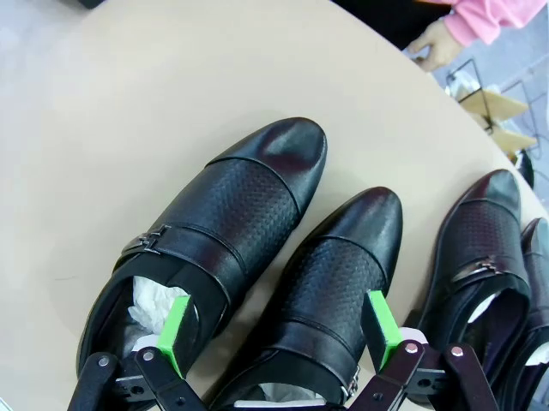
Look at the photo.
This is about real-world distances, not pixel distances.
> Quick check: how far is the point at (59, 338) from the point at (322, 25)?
0.421 meters.
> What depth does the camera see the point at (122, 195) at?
0.246 meters.
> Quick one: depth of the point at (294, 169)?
0.231 meters.
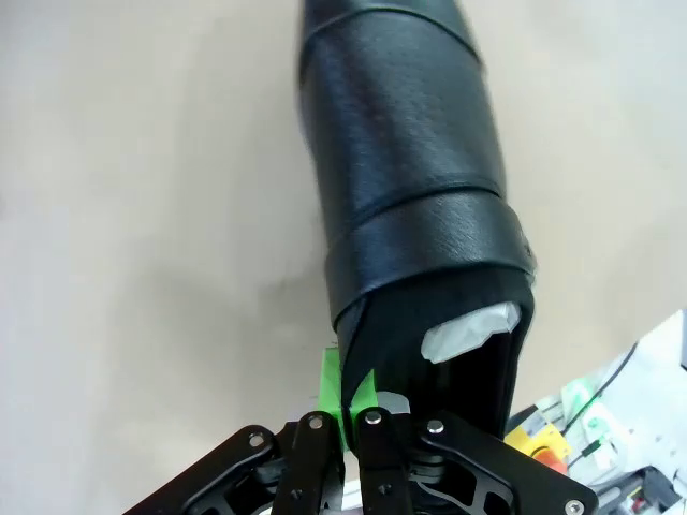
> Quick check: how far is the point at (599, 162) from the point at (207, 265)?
0.280 meters.
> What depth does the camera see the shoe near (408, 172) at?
0.110 meters.
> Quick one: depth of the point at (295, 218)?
0.231 meters.
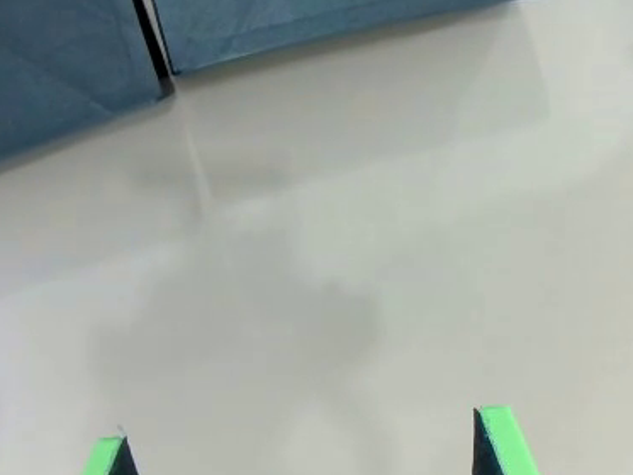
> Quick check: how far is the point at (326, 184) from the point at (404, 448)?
0.170 meters.
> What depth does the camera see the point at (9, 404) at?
0.338 meters.
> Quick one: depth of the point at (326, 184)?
0.356 meters.
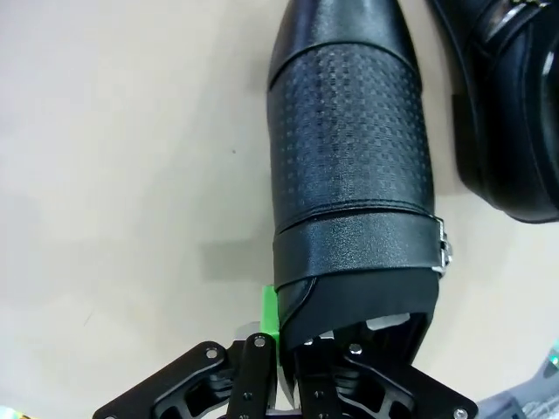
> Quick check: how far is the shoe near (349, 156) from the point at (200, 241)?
0.116 meters.
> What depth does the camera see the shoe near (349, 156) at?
0.119 meters.
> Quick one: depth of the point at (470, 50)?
0.141 meters.
